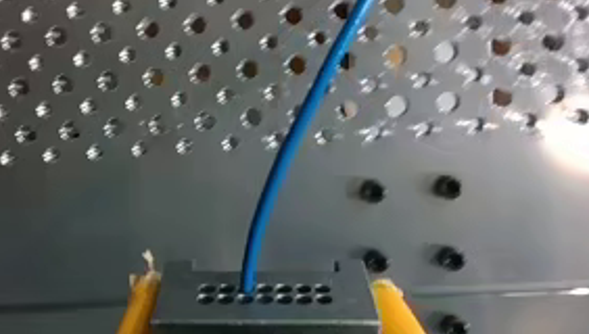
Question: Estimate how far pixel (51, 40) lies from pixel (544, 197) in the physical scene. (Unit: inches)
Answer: About 8.4 inches, straight-line.

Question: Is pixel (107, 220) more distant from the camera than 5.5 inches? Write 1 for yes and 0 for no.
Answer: 1

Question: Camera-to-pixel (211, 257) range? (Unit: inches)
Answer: That's 10.7 inches.

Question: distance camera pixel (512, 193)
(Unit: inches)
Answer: Somewhere near 10.3 inches.

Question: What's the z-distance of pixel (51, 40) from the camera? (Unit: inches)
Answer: The camera is 10.5 inches from pixel (51, 40).

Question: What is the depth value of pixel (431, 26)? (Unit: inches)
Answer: Estimated at 10.2 inches.

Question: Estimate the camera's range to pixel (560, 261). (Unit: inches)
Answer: Estimated at 10.4 inches.

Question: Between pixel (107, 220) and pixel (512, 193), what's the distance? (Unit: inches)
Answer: Straight line: 6.8 inches.

